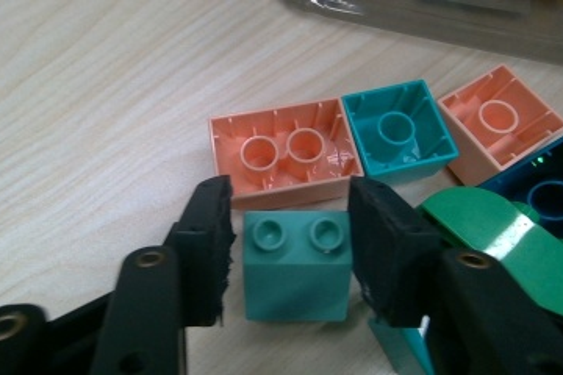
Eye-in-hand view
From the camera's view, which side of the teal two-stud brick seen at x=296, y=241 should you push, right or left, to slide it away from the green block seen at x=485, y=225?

right

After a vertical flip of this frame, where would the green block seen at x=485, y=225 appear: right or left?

right

